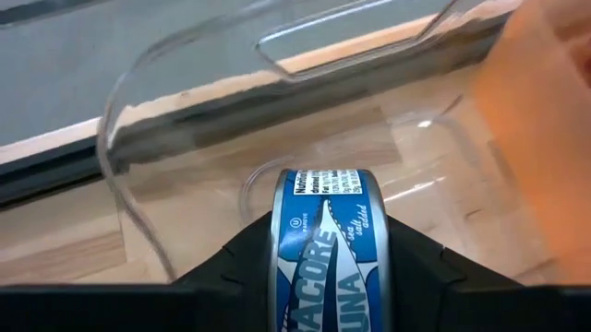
| which farther the tuna can at pixel (330, 242) vs the spot at (283, 98) | The spot at (283, 98) |
| 3D dist the spot at (62, 207) to the tuna can at pixel (330, 242) | 181 mm |
| distance between the spot at (343, 68) and the spot at (500, 110) | 99 mm |
| range to the spot at (519, 219) | 169 mm |
| the spot at (343, 68) depth estimate | 176 mm |
